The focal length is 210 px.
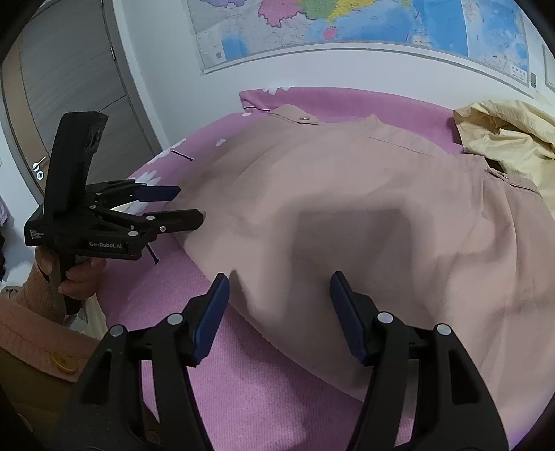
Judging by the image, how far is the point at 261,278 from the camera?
0.407ft

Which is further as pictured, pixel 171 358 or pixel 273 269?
pixel 273 269

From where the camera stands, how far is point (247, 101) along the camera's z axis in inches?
22.10

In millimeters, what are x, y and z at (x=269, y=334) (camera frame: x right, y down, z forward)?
(-5, 59, 107)

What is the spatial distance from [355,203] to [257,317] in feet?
0.319

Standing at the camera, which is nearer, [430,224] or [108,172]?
[430,224]

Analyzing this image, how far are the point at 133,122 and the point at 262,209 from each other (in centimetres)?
147.6

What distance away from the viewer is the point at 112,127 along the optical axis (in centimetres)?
95.0

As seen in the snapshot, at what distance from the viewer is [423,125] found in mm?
268

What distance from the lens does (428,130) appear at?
0.261 m

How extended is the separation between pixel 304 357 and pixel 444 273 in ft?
0.312

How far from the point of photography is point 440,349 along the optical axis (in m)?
0.048

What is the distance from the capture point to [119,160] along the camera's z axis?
1107 millimetres

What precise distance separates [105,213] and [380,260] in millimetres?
192

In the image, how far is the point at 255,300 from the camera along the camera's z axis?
11.7 centimetres

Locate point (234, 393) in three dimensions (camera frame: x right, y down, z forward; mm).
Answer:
(-27, 101, 101)

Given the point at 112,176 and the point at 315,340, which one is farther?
the point at 112,176
